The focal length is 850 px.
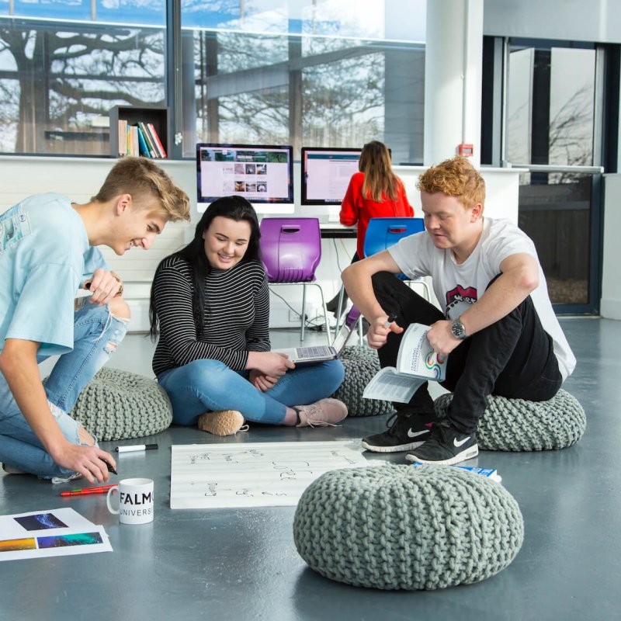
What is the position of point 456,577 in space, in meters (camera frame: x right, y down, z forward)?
(0.25, 0.46, 1.46)

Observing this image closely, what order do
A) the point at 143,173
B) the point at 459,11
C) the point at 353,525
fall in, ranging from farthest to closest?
the point at 459,11, the point at 143,173, the point at 353,525

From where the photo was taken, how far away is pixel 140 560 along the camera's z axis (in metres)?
1.58

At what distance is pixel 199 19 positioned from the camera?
6.27 m

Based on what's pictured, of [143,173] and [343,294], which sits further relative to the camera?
[343,294]

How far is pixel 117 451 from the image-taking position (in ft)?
8.03

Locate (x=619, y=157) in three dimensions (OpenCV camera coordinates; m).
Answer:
(2.49, -1.23, 6.88)

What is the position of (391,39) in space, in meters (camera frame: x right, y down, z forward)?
(0.63, -2.11, 6.65)

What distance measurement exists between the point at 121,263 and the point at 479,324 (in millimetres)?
3735

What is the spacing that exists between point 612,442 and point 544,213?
460 cm

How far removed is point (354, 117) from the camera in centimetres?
673

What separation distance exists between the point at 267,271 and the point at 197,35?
2.49 metres

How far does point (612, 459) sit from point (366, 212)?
2.83m

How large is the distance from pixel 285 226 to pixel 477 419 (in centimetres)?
258

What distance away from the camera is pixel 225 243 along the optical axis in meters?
2.63

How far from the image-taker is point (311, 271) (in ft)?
15.7

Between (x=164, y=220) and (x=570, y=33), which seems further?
(x=570, y=33)

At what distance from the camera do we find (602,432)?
2693 millimetres

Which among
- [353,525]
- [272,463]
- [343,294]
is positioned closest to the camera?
[353,525]

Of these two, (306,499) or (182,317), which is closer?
(306,499)

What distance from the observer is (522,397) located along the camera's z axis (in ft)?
8.07

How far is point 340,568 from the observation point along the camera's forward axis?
57.8 inches

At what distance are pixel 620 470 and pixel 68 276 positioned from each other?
1505mm
